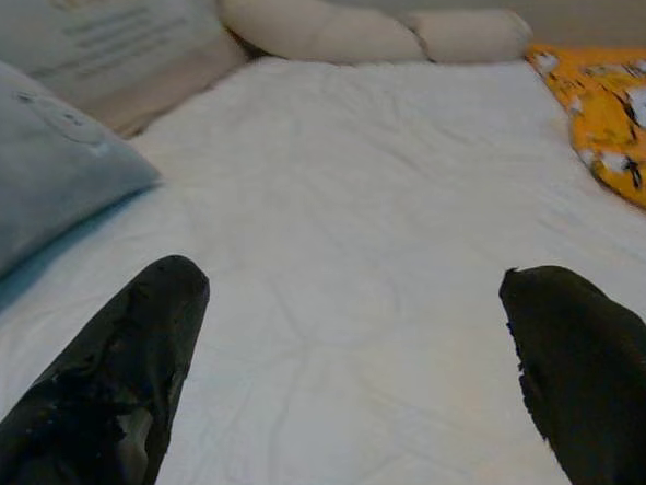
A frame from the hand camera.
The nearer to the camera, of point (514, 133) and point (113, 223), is point (113, 223).
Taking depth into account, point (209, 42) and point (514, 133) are 705 mm apart.
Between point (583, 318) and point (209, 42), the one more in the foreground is point (583, 318).
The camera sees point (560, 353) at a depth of 80 mm.
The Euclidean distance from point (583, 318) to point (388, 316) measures 307 mm.
